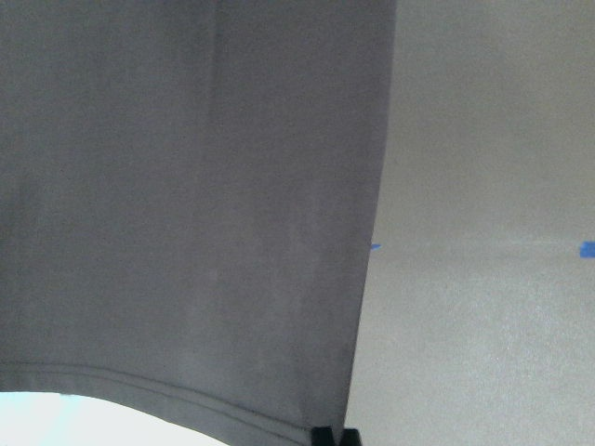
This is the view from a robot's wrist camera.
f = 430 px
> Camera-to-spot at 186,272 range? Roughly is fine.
Maybe 262 millimetres.
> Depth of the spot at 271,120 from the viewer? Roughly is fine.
Looks like 258 millimetres.
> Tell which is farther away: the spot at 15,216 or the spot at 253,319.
Farther: the spot at 15,216
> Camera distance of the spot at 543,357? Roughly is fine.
275 millimetres, roughly.
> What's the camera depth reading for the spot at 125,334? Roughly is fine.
About 268 millimetres from the camera.
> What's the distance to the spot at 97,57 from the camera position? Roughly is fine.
It's roughly 287 millimetres from the lens.
